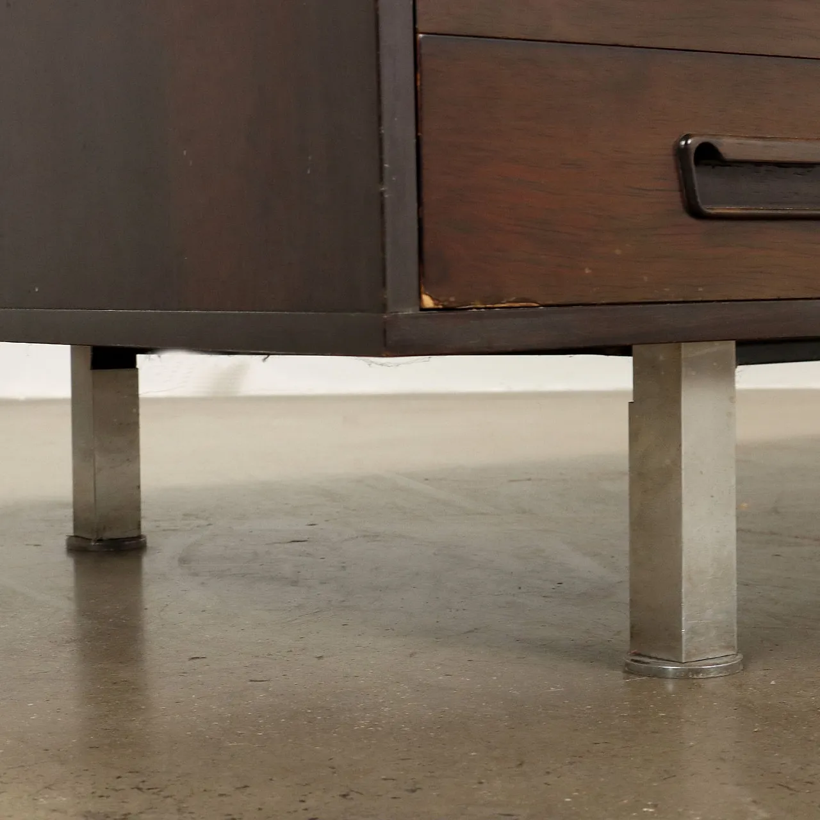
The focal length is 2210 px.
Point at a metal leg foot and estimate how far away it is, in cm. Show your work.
Pixel: (682, 512)
Opposite edges: (682, 676), (685, 344)
Apparent size = √((685 - 682)² + (676 - 344)²) = 332 px
True size ≈ 14.5 cm
Depth = focal length · true size / apparent size = 2210 · 14.5 / 332 = 96.5 cm
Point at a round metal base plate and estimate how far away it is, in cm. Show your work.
Pixel: (684, 668)
Opposite edges: (626, 667), (742, 667)
Apparent size = 742 - 626 = 116 px
True size ≈ 5.1 cm
Depth = focal length · true size / apparent size = 2210 · 5.1 / 116 = 97.2 cm
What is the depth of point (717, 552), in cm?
96.6
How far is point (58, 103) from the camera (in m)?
0.99
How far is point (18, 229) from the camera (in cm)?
102.7
